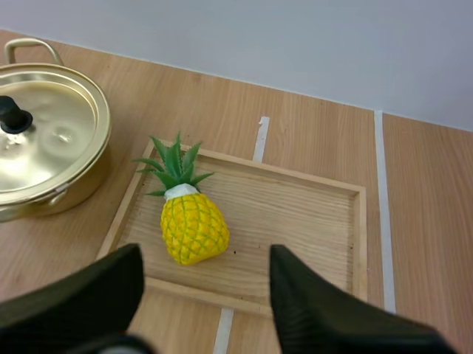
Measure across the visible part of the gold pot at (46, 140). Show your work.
Actual size ≈ 18.0 cm
Edges: (55, 51), (55, 213)
Size in pixels = 213 − 51 = 162 px
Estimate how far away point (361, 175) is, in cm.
37.1
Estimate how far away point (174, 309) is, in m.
0.277
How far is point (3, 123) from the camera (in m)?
0.260
